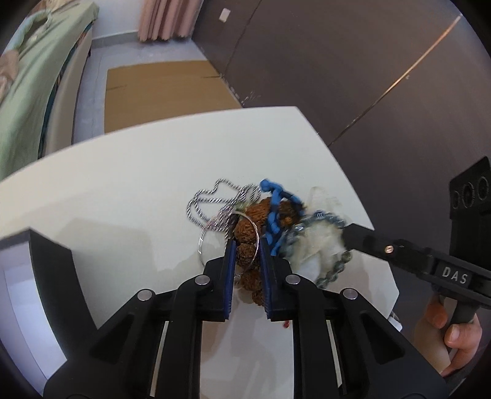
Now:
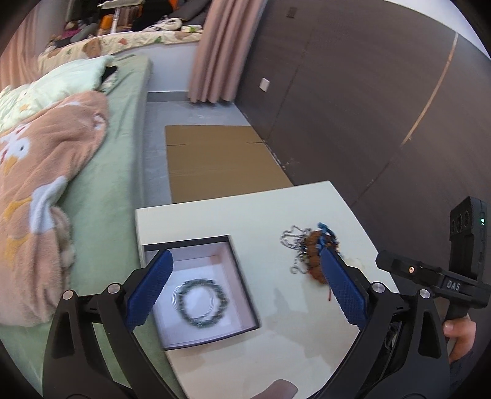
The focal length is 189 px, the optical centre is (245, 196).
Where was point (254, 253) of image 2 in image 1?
[127, 246]
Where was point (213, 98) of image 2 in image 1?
[165, 35]
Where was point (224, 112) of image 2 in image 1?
[178, 48]
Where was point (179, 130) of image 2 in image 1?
[123, 72]
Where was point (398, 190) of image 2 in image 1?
[388, 136]
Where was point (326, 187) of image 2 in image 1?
[289, 114]
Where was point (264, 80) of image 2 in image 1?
[225, 10]
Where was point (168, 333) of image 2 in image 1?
out of view
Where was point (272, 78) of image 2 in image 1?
[233, 8]
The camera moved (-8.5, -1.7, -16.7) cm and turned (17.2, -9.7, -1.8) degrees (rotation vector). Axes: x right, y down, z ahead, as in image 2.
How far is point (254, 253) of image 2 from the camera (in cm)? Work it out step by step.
Same point in image 1: (127, 246)
Lens distortion: too large to triangulate
Depth: about 28.4 cm
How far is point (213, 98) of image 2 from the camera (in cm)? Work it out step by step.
Same point in image 1: (165, 35)
Lens distortion: too large to triangulate
Depth: about 146.5 cm
